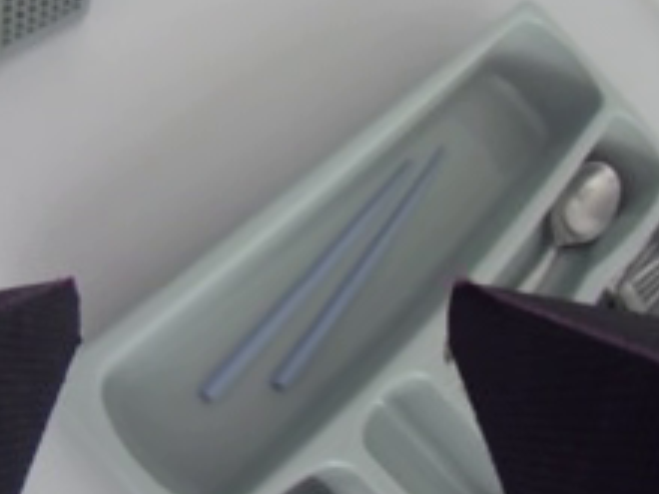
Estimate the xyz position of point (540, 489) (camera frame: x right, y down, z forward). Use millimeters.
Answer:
(30, 36, 91)

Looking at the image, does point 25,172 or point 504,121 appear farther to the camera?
point 504,121

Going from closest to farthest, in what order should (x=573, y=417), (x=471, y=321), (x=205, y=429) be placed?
1. (x=573, y=417)
2. (x=471, y=321)
3. (x=205, y=429)

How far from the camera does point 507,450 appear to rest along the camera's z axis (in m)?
0.101

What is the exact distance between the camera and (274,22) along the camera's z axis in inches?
15.16

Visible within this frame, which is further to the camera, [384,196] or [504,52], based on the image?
[504,52]

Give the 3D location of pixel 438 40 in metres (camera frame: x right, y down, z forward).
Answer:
(0.075, -0.137, 0.439)

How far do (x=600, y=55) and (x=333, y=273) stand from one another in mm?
335

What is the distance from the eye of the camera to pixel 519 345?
9.7 cm

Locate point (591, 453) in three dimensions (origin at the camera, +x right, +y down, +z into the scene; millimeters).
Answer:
(33, 27, 79)

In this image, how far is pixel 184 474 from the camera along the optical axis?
268mm

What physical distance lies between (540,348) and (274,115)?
11.32 inches

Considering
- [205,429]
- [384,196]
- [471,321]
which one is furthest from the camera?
[384,196]

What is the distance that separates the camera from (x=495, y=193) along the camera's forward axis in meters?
0.400

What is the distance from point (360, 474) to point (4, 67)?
25.1 centimetres

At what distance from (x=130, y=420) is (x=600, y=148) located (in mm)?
323

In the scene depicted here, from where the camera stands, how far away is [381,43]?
0.416 metres

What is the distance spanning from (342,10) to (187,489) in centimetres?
29.8

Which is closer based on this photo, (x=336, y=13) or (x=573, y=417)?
(x=573, y=417)

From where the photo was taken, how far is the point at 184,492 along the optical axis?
25.4 centimetres

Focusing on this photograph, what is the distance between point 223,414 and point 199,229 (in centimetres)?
8.8

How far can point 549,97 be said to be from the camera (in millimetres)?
424

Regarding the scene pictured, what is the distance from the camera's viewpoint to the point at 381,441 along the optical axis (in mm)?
300
